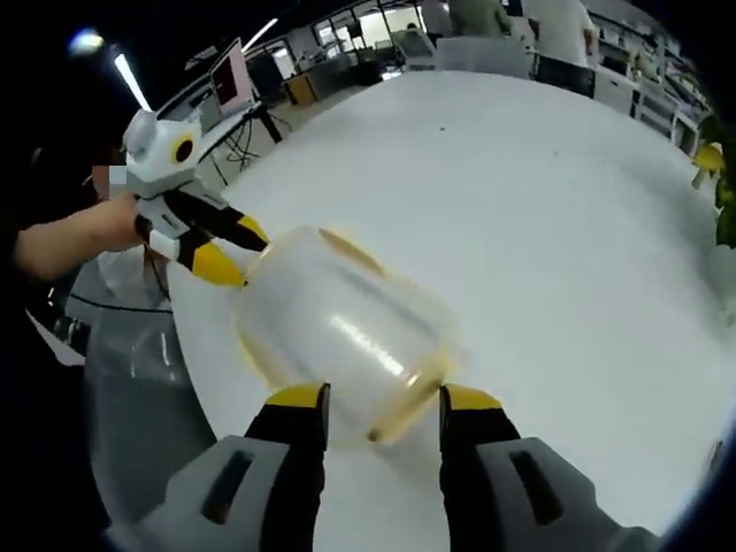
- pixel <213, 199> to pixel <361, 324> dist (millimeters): 204
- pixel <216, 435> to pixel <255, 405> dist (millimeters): 82
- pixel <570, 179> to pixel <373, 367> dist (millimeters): 354
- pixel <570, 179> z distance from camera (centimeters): 24.1
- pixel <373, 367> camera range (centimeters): 20.0
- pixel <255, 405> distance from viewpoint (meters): 0.209
